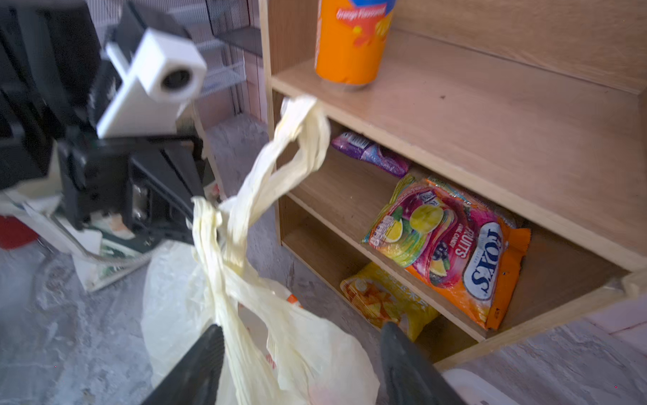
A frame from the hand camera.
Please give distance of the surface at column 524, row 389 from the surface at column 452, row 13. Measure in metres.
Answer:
around 0.518 m
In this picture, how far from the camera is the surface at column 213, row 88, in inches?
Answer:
around 24.2 in
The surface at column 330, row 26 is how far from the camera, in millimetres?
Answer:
around 200 mm
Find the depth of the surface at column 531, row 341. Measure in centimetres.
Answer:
around 43.8 cm
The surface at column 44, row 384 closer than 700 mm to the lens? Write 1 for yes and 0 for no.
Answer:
1
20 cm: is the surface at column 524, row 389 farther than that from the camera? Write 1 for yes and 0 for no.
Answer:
1
